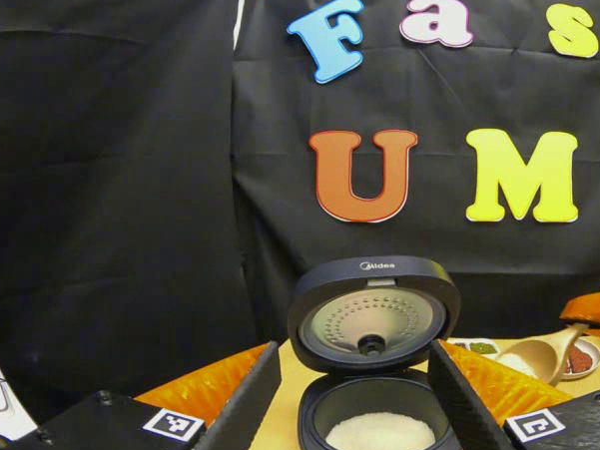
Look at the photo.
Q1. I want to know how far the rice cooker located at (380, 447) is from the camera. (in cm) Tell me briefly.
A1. Estimated at 36.4 centimetres.

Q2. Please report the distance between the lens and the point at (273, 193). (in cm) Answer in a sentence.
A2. That's 98.9 centimetres.

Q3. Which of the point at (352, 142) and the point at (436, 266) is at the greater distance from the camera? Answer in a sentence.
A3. I'd go with the point at (352, 142).

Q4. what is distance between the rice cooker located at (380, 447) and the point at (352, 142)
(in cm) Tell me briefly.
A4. Around 84.3 centimetres.

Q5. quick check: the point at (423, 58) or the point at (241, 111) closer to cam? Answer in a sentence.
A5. The nearer one is the point at (423, 58).

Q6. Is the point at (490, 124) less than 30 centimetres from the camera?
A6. No

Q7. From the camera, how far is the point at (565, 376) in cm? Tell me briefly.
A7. Close to 42.5 centimetres.

